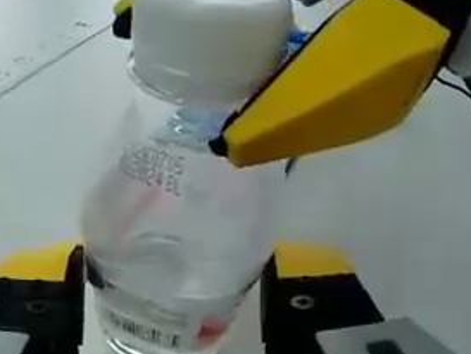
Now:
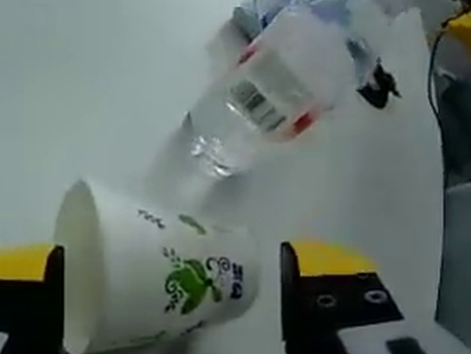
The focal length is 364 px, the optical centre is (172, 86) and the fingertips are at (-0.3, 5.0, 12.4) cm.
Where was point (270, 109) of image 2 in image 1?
[152, 332]
